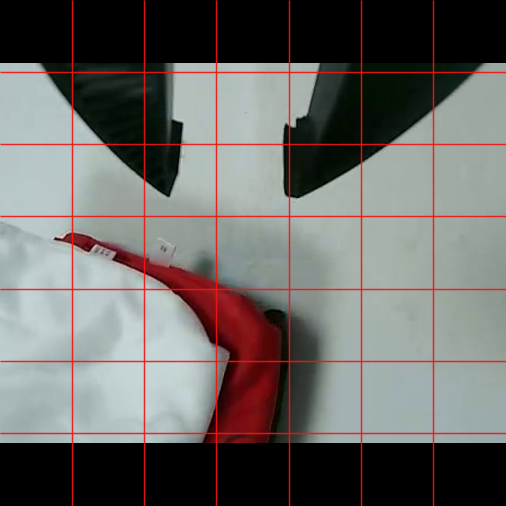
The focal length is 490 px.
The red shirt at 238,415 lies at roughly 27.5 centimetres from the camera.
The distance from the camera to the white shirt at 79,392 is 27.9 centimetres.
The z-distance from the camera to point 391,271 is 31.2 centimetres.
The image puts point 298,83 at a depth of 30.4 centimetres.
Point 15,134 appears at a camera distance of 34.1 centimetres.
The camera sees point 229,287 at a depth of 33.2 centimetres.
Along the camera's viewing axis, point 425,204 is 30.3 centimetres out.
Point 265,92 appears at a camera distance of 30.8 centimetres.
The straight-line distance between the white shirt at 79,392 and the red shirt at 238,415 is 9.0 centimetres.
